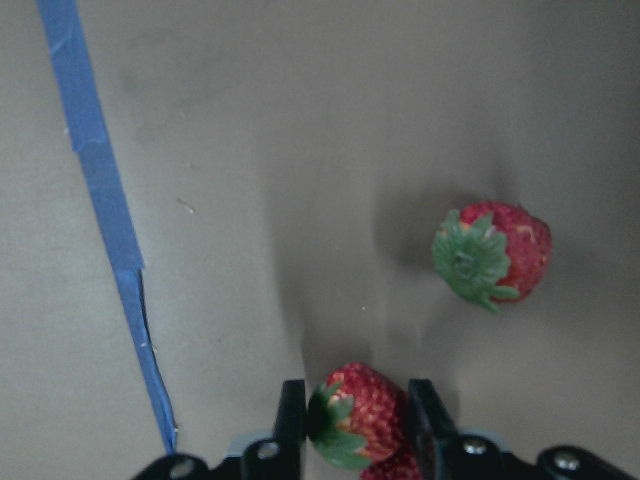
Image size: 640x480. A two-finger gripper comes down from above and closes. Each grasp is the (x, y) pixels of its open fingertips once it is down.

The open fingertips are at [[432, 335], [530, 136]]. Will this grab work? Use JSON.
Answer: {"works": true}

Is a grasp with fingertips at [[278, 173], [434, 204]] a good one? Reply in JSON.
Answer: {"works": false, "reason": "finger_hits_object"}

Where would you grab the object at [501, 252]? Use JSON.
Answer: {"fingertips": [[419, 304], [534, 173]]}

